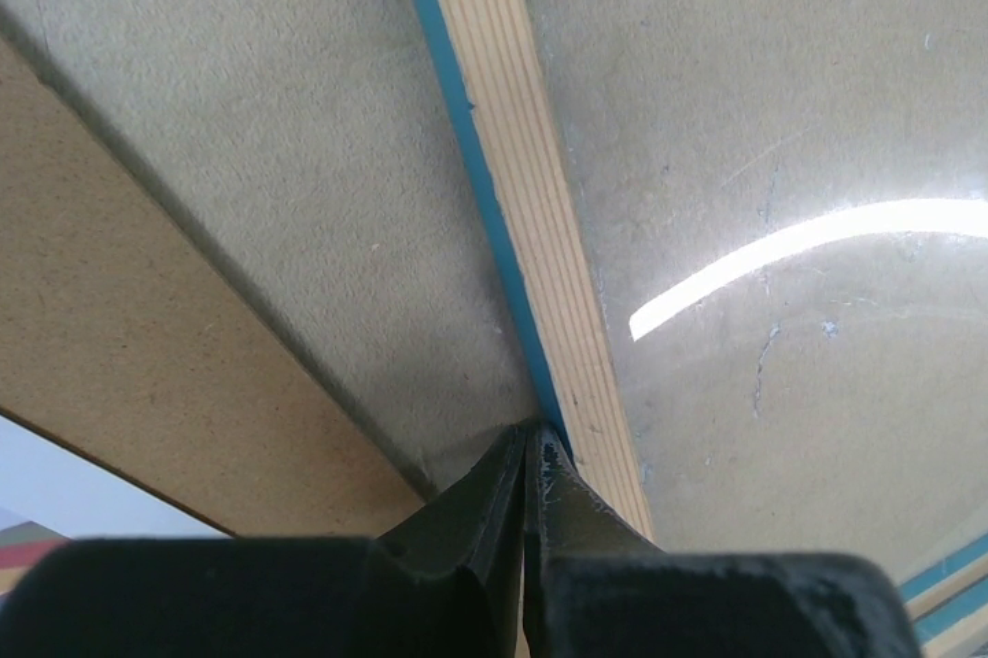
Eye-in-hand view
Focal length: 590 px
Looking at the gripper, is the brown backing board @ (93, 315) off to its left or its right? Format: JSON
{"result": "left"}
